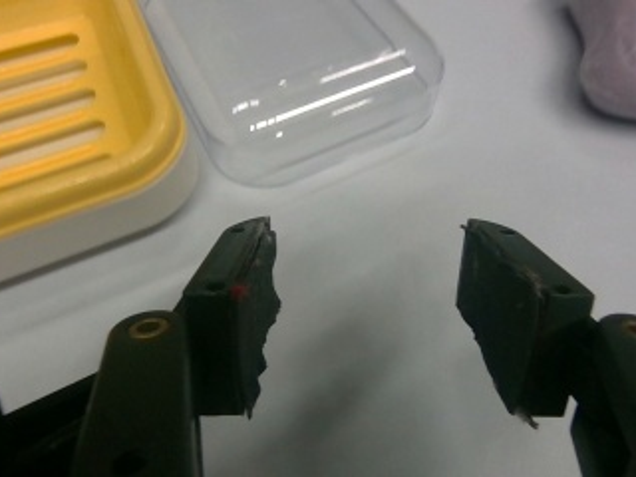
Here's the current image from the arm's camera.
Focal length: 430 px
### Point (394, 315) closer than 0.31m to the lens?
Yep

### Okay, point (146, 215) versus the dish @ (28, 130): which one's closer to the camera?
In this photo, of point (146, 215) and the dish @ (28, 130), the one closer to the camera is point (146, 215).

### Which is farther out, point (297, 458) or point (549, 88)?
Between point (297, 458) and point (549, 88), the object deeper in the scene is point (549, 88).

### Seen from the camera, which is farther off, the lid @ (293, 82) or point (72, 193)?
Given the lid @ (293, 82) and point (72, 193), the farther one from the lens is the lid @ (293, 82).

### From the camera, how far is point (344, 88)?
The distance from the camera to point (344, 88) is 0.180m.

### How far into the scene is point (307, 66), counting from the camera?
In this image, the depth of point (307, 66) is roughly 0.186m.

### If I drew a straight line from the dish @ (28, 130) to point (344, 88), how long would it be?
distance from the dish @ (28, 130) to point (344, 88) is roughly 0.121m

### What is the direct line distance between the lid @ (293, 82) and point (297, 458)?
Point (297, 458) lies at a distance from the lid @ (293, 82) of about 0.141m.

